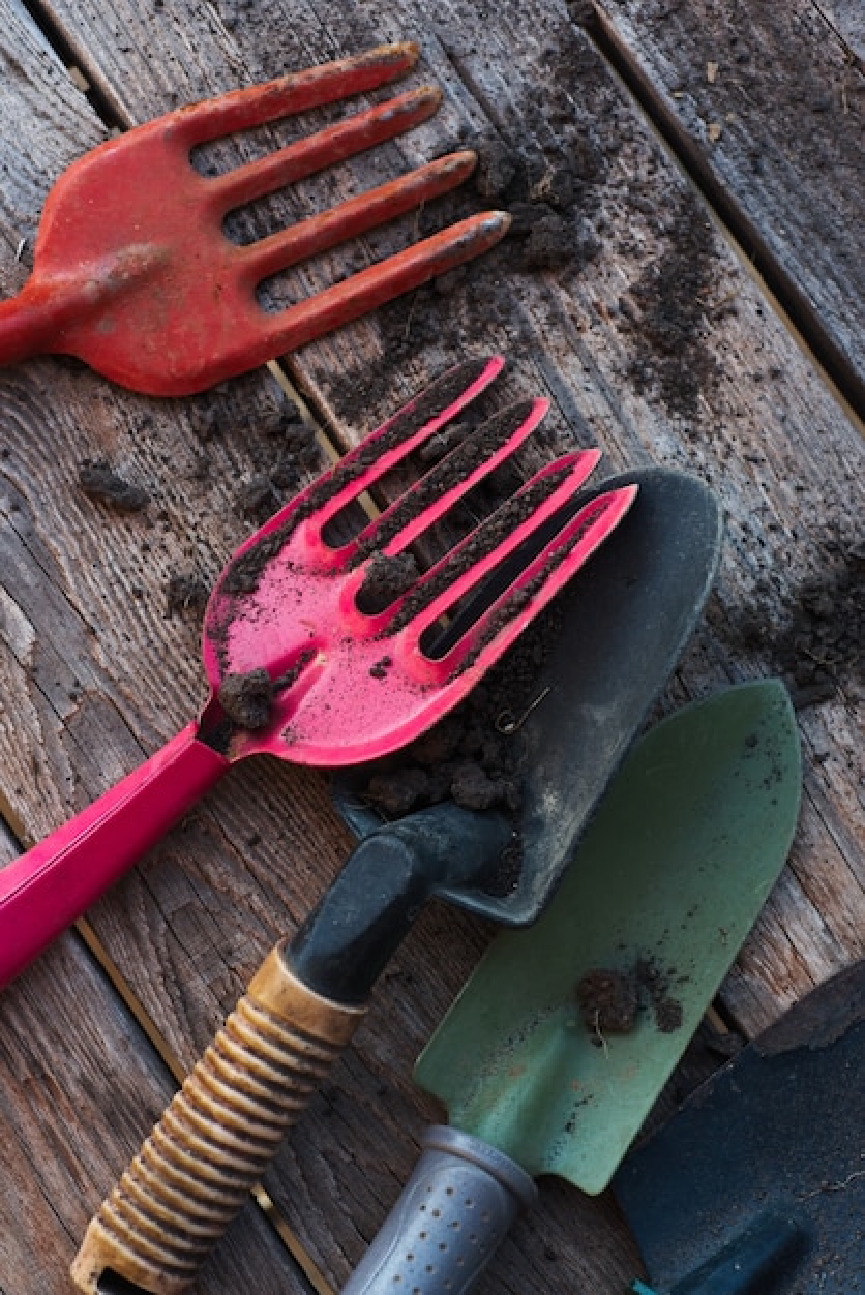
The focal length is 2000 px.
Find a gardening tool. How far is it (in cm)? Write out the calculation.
Position in the image: (410, 871)
Edge pixels: (94, 1287), (714, 499)
Size in the image = sqrt((714 - 94)**2 + (1287 - 499)**2) = 1003 px
True size ~ 26.1 cm
Distance from the camera = focal length * true size / size in the image = 2000 * 26.1 / 1003 = 52.0 cm
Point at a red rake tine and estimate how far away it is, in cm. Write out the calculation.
Position in the image: (292, 94)
Edge pixels: (143, 129), (419, 52)
Size in the image = sqrt((419 - 143)**2 + (129 - 52)**2) = 287 px
True size ~ 8.3 cm
Distance from the camera = focal length * true size / size in the image = 2000 * 8.3 / 287 = 57.8 cm
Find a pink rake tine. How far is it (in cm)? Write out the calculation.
Position in the image: (377, 460)
Edge pixels: (222, 582), (501, 356)
Size in the image = sqrt((501 - 222)**2 + (582 - 356)**2) = 359 px
True size ~ 10.1 cm
Distance from the camera = focal length * true size / size in the image = 2000 * 10.1 / 359 = 56.3 cm
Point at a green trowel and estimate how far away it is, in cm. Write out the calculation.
Position in the image: (597, 987)
Edge pixels: (406, 1289), (783, 689)
Size in the image = sqrt((783 - 406)**2 + (1289 - 689)**2) = 709 px
True size ~ 19.7 cm
Distance from the camera = focal length * true size / size in the image = 2000 * 19.7 / 709 = 55.6 cm
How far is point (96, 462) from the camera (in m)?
0.576
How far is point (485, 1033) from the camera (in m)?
0.555
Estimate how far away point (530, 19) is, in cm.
60.2
